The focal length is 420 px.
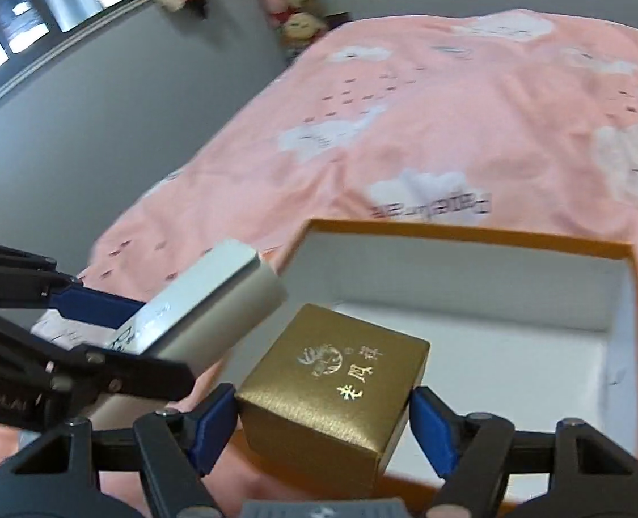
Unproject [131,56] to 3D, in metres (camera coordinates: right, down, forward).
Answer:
(-0.716, -0.793, 1.372)

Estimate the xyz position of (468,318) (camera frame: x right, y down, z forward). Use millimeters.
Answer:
(148, 58, 396)

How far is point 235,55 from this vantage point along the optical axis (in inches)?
69.19

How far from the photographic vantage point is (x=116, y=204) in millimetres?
1451

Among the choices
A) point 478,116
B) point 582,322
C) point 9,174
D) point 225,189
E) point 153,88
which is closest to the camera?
point 582,322

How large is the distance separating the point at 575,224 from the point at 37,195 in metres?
1.485

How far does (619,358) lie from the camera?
0.853 feet

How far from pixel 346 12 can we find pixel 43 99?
1.410 metres

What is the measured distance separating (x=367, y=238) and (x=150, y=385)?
0.905 ft

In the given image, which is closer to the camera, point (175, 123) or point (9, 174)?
point (9, 174)

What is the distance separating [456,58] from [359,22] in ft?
1.382

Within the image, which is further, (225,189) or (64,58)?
(64,58)

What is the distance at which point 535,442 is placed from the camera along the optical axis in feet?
0.254

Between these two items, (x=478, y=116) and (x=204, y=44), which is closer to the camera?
(x=478, y=116)

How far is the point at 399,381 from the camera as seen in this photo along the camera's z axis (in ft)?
0.415

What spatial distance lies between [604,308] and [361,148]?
0.370 m

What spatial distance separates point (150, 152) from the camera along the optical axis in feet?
5.006

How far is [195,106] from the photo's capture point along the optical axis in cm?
165.5

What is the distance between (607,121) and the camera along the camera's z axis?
1.425 ft

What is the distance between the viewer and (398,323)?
0.421 meters

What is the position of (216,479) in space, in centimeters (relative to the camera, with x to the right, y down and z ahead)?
(-9.3, 19.3, 32.8)

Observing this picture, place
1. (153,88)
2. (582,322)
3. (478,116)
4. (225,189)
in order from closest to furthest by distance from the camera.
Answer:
1. (582,322)
2. (478,116)
3. (225,189)
4. (153,88)

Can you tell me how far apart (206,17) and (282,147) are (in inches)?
51.66
